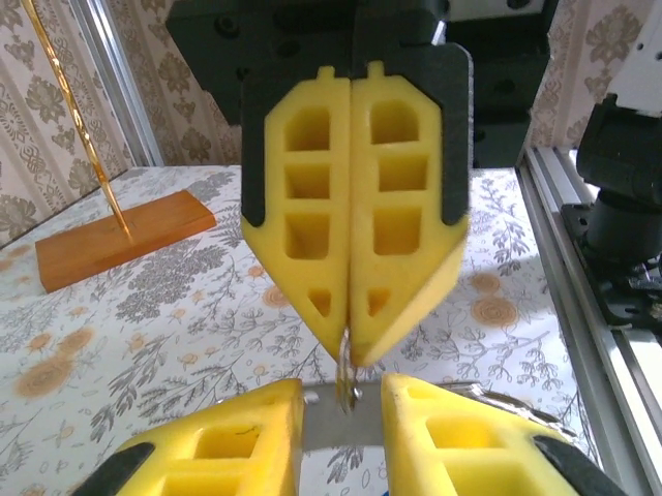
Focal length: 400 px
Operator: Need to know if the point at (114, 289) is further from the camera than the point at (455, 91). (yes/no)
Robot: yes
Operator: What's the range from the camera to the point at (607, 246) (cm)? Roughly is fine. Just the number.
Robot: 37
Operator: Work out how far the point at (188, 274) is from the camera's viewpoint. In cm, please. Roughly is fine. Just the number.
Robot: 46
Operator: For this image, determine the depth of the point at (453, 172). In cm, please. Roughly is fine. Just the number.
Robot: 8
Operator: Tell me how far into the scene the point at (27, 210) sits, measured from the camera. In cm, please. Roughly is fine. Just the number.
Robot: 62
